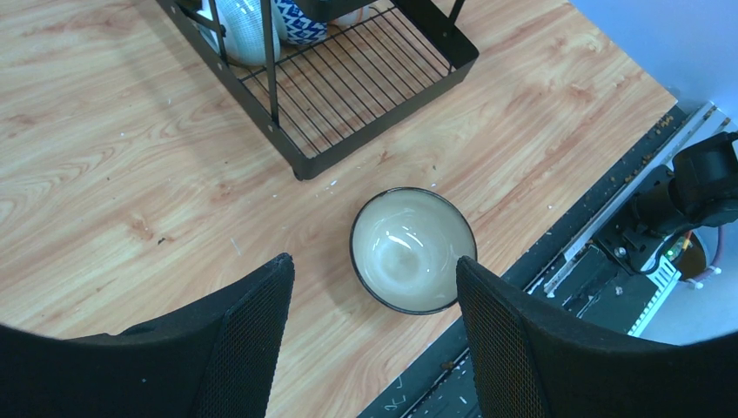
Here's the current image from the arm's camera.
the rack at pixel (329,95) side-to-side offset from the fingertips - 2.6 inches to the left
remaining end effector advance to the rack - 13.9 inches
